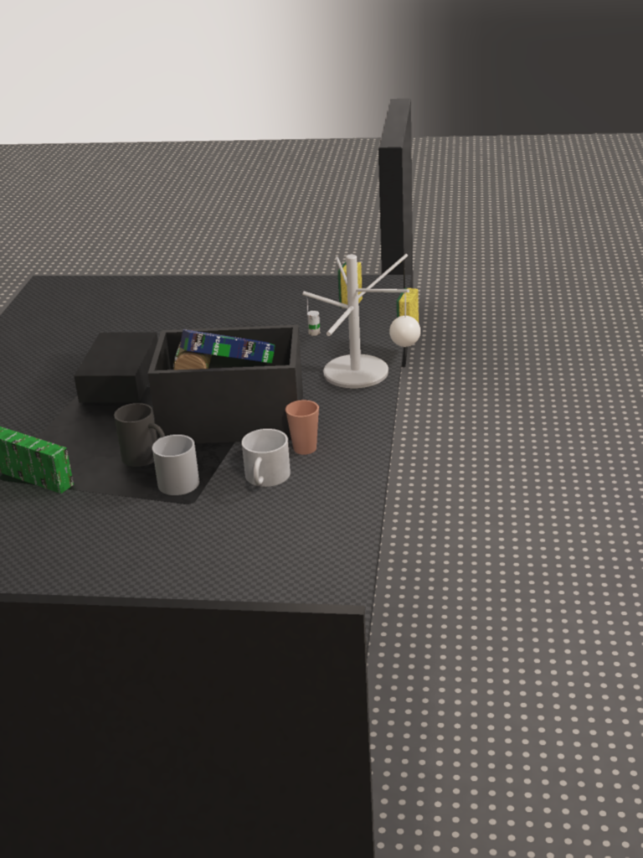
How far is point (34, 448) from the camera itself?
2.23 metres

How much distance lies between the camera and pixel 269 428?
93.07 inches

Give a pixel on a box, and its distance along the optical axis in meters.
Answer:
(227, 346), 2.352 meters

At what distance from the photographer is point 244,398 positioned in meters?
2.33

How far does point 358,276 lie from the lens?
2.62m

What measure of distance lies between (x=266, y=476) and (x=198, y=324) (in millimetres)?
786

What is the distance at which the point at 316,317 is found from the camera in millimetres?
2529

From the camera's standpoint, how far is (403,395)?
3.98 meters

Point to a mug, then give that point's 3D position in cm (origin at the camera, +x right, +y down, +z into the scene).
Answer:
(265,457), at (-10.8, 5.6, 219.7)

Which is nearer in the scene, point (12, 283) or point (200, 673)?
point (200, 673)

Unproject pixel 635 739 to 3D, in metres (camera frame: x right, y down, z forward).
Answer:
(0.710, 0.701, 2.559)

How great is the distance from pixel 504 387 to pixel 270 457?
1947mm

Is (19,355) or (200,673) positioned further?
(19,355)

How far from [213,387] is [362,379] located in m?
0.40

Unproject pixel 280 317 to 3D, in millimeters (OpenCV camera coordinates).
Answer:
(-104, -286, 2901)

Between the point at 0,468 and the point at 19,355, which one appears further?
the point at 19,355

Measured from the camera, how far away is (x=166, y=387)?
231.7 cm

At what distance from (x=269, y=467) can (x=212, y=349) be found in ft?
0.98

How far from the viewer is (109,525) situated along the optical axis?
7.033 ft
